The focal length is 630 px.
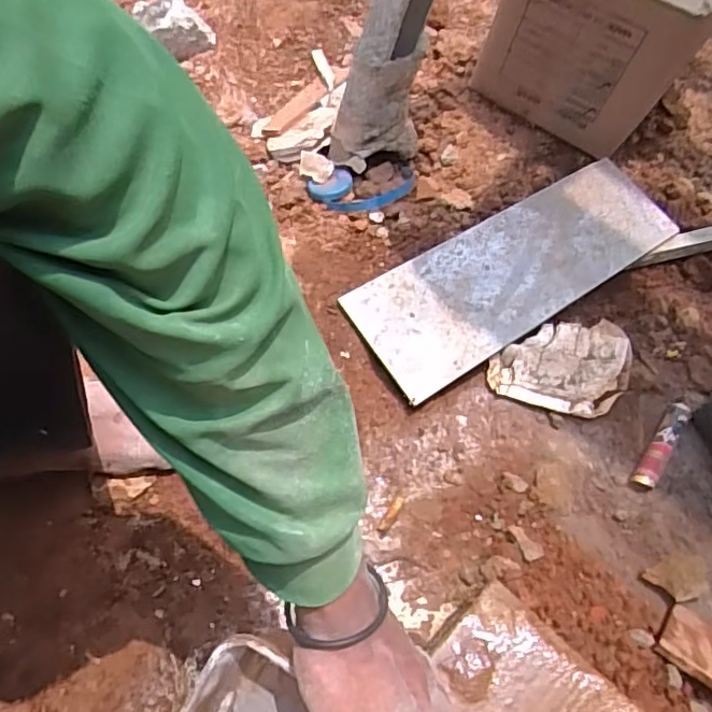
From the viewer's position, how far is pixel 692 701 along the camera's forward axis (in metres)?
0.56

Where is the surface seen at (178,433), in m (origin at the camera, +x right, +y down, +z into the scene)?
(-0.065, 0.028, 0.229)

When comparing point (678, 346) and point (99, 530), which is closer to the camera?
point (99, 530)

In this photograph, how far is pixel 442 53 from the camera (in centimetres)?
90.9

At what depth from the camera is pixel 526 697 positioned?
0.48 metres

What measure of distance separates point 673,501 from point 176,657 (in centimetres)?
52.3

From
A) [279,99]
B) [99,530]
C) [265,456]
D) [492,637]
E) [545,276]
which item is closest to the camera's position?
[265,456]

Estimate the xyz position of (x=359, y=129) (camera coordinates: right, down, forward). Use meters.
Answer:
(0.004, -0.264, 0.735)

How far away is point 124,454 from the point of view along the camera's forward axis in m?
0.55

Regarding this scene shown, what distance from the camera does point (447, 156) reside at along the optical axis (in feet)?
2.73

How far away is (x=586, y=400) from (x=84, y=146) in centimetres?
64.3

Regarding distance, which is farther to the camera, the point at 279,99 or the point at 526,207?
the point at 279,99

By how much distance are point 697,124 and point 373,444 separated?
70.7 cm

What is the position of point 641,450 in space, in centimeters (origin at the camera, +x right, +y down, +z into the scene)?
(31.6, 10.4, 69.7)

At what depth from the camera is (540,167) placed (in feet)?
2.82

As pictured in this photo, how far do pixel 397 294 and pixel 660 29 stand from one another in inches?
16.29

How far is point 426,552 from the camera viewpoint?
1.999 ft

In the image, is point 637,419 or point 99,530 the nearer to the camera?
point 99,530

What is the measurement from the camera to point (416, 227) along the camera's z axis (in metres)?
0.77

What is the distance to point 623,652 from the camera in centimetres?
54.4

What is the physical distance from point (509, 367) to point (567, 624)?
27.1cm

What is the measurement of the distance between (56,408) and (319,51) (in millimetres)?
662

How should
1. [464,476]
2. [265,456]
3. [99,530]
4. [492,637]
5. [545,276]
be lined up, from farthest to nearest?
1. [545,276]
2. [464,476]
3. [99,530]
4. [492,637]
5. [265,456]
